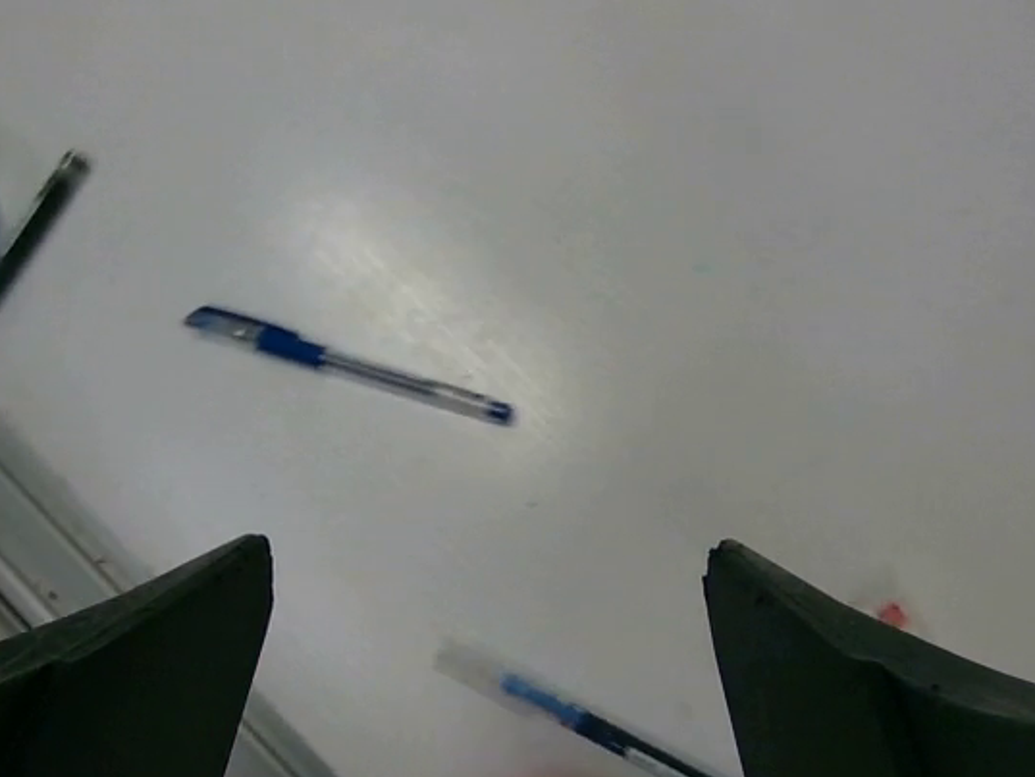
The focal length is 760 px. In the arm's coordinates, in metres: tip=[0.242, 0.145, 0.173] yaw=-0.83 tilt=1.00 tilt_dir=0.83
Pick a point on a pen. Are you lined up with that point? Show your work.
Pen: pixel (270, 338)
Going straight down, the gripper lands at: (554, 551)
Error right in the picture ≈ -0.121 m
Error up in the picture ≈ 0.089 m
Picture right, in the arm's axes = (cos(yaw), sin(yaw)) = (cos(-0.83), sin(-0.83)) = (0.675, -0.738)
Picture up, in the arm's axes = (-sin(yaw), cos(yaw)) = (0.738, 0.675)
Move = error right * picture right + error up * picture up = -0.121 * (0.675, -0.738) + 0.089 * (0.738, 0.675) = (-0.016, 0.149) m
Goal = tip + move = (0.242, 0.145) + (-0.016, 0.149) = (0.226, 0.294) m
Distance to move = sqrt((-0.016)^2 + 0.149^2) = 0.150 m
Lined up (within 0.02 m)? 0.150 >= 0.02, so no
